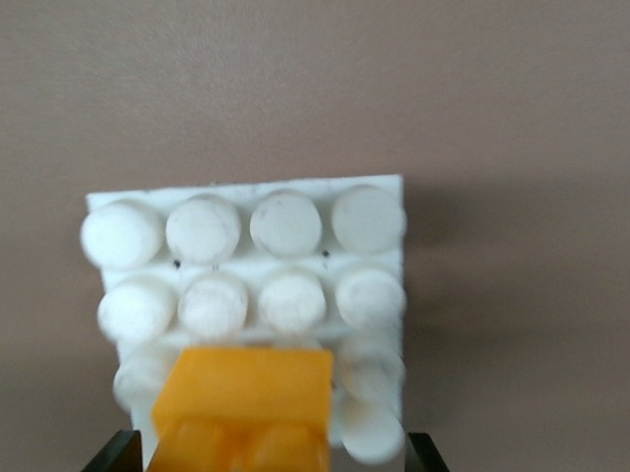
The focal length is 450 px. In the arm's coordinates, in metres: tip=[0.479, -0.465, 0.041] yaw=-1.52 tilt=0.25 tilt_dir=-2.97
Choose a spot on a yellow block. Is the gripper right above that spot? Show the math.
Yellow block: at (243, 411)
Spot straight below the gripper: (276, 441)
Gap right in the picture: about -0.011 m
Gap up in the picture: about 0.019 m
Picture right, in the arm's axes = (cos(yaw), sin(yaw)) = (cos(-1.52), sin(-1.52)) = (0.051, -0.999)
Picture up, in the arm's axes = (-sin(yaw), cos(yaw)) = (0.999, 0.051)
Move = gap right * picture right + gap up * picture up = -0.011 * (0.051, -0.999) + 0.019 * (0.999, 0.051) = (0.018, 0.012) m
New position = tip + move = (0.479, -0.465) + (0.018, 0.012) = (0.497, -0.453) m
Length of the move = sqrt(0.018^2 + 0.012^2) = 0.022 m
Lined up (within 0.02 m)? 0.022 >= 0.02, so no
